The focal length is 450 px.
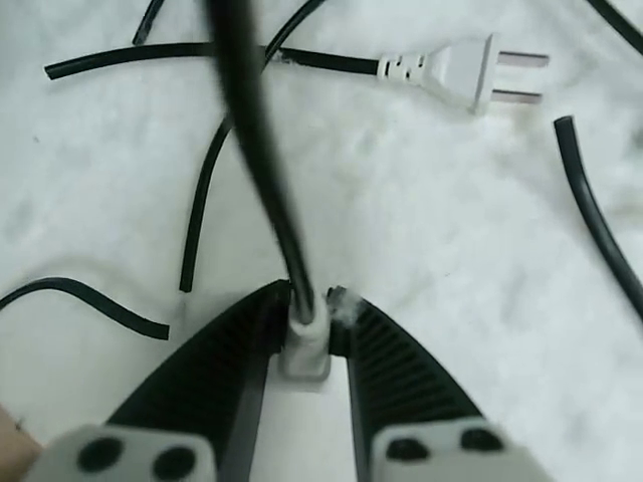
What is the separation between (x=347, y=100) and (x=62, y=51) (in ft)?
0.39

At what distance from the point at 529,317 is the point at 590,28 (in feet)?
0.32

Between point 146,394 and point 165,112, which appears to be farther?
point 165,112

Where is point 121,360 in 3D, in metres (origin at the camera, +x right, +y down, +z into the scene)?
(-0.077, 0.044, 0.167)

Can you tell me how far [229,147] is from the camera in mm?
167

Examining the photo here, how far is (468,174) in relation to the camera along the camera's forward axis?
0.495ft

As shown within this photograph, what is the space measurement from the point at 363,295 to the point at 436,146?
56mm

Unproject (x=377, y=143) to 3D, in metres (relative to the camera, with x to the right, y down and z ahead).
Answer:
(0.016, -0.034, 0.157)

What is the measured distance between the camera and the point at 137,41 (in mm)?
175

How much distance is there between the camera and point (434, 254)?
0.494 ft

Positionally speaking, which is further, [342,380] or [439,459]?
[342,380]

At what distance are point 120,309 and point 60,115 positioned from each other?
8.2 centimetres

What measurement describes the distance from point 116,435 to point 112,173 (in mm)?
124

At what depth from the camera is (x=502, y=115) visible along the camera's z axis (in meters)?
0.15

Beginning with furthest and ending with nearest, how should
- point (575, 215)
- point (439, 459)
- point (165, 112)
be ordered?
point (165, 112), point (575, 215), point (439, 459)

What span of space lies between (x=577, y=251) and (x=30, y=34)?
0.22 metres

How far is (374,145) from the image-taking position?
157 mm

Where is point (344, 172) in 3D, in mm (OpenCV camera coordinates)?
(5, -24, 159)

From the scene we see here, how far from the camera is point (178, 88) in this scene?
172 millimetres

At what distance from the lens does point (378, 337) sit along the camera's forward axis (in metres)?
0.11

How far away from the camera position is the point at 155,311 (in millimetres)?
166

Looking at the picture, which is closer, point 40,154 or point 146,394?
point 146,394

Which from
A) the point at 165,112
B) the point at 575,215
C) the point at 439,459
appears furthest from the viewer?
the point at 165,112
